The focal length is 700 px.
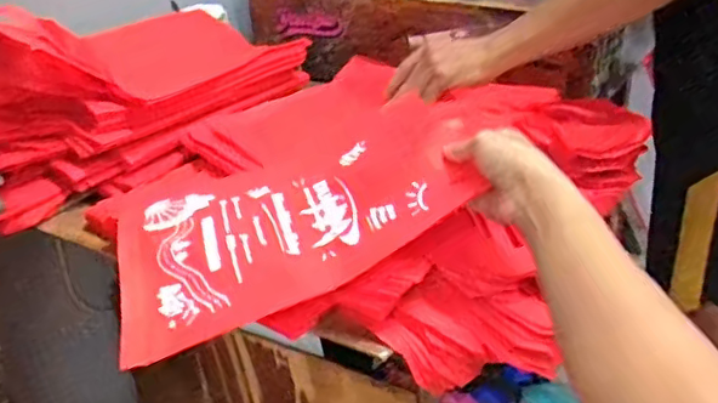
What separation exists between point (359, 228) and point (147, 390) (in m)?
0.860

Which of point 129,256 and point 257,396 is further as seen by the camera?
point 257,396

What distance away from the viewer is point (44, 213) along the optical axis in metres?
0.868

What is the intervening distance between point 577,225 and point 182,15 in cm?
102.8

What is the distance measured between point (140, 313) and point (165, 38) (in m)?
0.802

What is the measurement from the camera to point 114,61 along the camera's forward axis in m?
1.284

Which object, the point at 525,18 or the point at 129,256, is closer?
the point at 129,256

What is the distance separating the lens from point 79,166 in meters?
0.877

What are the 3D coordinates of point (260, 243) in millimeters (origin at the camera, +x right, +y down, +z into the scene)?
(-95, 40, 672)

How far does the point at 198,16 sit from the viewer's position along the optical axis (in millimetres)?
1330

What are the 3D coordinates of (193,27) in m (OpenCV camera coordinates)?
(-0.311, -0.327, 1.312)

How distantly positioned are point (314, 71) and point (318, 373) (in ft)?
1.787

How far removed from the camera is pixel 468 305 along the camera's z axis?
2.026 ft

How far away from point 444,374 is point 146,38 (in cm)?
96.0

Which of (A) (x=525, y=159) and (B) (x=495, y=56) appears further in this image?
(B) (x=495, y=56)

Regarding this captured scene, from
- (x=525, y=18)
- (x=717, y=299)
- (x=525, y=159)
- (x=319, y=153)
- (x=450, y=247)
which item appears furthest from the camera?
(x=717, y=299)

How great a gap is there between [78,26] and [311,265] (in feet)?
5.299

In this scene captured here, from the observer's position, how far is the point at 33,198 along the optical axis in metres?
0.861

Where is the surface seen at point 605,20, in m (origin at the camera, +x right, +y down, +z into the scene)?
(0.319, -0.234, 0.901)

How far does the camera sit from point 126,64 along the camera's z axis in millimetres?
1282

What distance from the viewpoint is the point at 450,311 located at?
615mm

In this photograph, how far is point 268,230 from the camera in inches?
27.49

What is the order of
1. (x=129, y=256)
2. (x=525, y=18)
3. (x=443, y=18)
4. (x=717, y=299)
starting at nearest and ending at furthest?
(x=129, y=256)
(x=525, y=18)
(x=443, y=18)
(x=717, y=299)
